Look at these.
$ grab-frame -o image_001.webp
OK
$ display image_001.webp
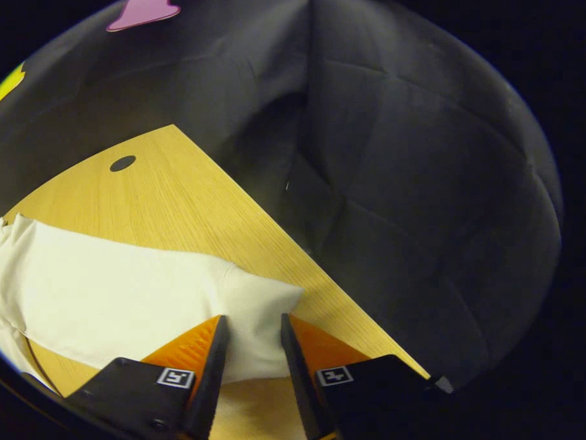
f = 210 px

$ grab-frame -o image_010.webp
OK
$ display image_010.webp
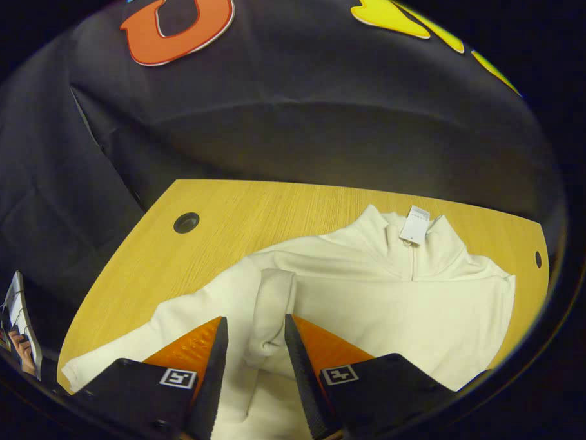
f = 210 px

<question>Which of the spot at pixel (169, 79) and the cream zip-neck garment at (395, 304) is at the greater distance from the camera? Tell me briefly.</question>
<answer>The spot at pixel (169, 79) is more distant.</answer>
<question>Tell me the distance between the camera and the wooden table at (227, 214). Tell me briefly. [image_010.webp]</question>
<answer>36.1 cm or so.</answer>
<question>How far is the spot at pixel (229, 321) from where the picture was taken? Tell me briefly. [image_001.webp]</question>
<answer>Maybe 11.4 cm.</answer>
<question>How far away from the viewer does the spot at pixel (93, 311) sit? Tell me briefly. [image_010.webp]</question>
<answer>20.8 cm.</answer>
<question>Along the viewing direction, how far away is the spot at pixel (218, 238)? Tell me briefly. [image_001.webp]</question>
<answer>17.4 cm, roughly.</answer>
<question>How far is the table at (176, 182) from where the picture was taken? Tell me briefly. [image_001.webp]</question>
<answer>Looks like 22.1 cm.</answer>
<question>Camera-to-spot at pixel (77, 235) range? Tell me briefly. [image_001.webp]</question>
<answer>Around 14.1 cm.</answer>
